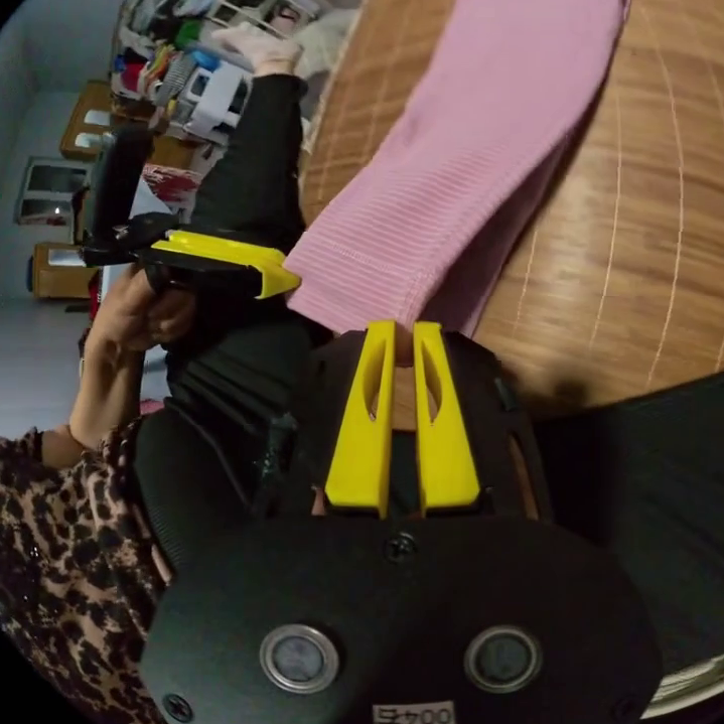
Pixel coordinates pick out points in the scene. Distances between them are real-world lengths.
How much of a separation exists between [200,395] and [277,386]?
10.7cm

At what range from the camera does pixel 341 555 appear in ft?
0.162

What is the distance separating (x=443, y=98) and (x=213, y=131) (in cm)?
304.7

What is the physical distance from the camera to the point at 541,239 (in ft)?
0.703

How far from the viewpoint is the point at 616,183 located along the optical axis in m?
0.152

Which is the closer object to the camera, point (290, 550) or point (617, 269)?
point (290, 550)

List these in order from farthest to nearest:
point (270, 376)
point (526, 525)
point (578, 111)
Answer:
1. point (270, 376)
2. point (578, 111)
3. point (526, 525)

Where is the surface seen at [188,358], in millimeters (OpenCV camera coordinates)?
(-259, 0, 384)

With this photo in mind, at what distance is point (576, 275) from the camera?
199 mm

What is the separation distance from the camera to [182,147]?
2834mm

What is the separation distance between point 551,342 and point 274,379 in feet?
1.042

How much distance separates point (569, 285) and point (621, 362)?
8.8 cm

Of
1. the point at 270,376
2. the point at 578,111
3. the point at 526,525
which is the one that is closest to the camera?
the point at 526,525

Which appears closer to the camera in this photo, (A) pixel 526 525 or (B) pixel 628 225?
(A) pixel 526 525

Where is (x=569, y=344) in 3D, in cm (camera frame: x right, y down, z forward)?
(19.1, -1.3, 21.5)

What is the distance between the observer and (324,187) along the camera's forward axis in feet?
1.281

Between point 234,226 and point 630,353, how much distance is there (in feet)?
1.760

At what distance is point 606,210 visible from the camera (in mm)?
166

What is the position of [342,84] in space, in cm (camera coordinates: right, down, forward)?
(-5.7, -48.0, 34.7)

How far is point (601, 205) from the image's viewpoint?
16.8 centimetres

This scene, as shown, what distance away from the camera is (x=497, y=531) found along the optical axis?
0.157 ft

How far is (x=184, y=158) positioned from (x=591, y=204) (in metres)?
4.737

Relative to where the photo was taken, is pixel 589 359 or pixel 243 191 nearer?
pixel 589 359
